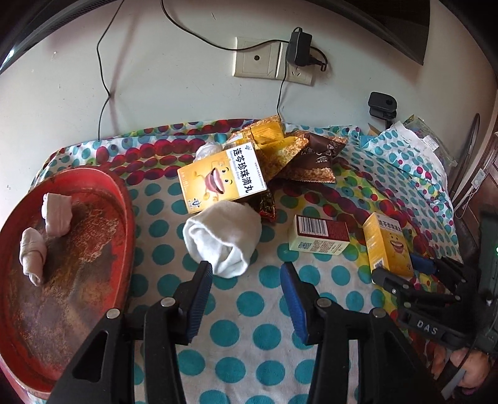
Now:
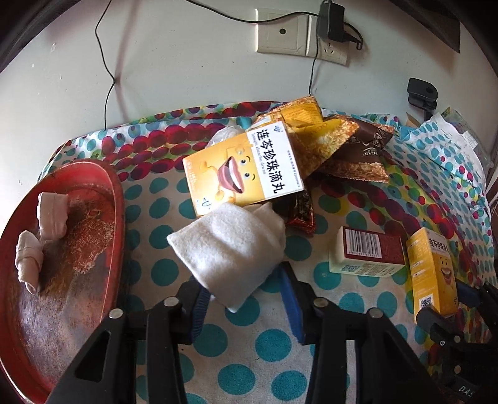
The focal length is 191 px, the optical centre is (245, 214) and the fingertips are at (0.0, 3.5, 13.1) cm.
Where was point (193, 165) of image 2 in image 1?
[186, 174]
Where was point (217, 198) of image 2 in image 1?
[205, 198]
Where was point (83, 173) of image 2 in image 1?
[83, 178]
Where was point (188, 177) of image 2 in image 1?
[181, 183]
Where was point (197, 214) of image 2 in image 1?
[189, 211]
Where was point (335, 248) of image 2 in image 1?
[292, 232]
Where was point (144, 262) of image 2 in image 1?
[146, 248]
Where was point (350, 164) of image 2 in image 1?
[306, 170]
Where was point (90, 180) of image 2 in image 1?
[89, 185]
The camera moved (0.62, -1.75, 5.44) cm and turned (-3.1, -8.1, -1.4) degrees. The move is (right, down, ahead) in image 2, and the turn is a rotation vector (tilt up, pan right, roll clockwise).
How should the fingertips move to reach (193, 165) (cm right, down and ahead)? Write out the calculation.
Match in image 1: (186, 174)
Lens distortion: too large to triangulate
Estimated depth ≈ 14.3 cm
Right of the camera ≈ -4.1 cm
Down from the camera ≈ -3.9 cm
Offset = (right, down, depth) − fingertips = (-4.1, -3.9, 14.3) − (0.0, 3.5, 13.1) = (-4.1, -7.4, 1.2) cm
Between the fingers? no
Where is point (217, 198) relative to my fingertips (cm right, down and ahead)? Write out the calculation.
Match in image 1: (205, 198)
Lens distortion: too large to triangulate
Estimated depth ≈ 14.0 cm
Right of the camera = (x − centre x) × depth / focal length = (217 − 245) × 14.0 / 191 = -2.1 cm
Down from the camera = (y − centre y) × depth / focal length = (198 − 214) × 14.0 / 191 = -1.2 cm
Offset = (right, down, depth) − fingertips = (-2.1, -1.2, 14.0) − (0.0, 3.5, 13.1) = (-2.1, -4.7, 0.9) cm
Between the fingers? no
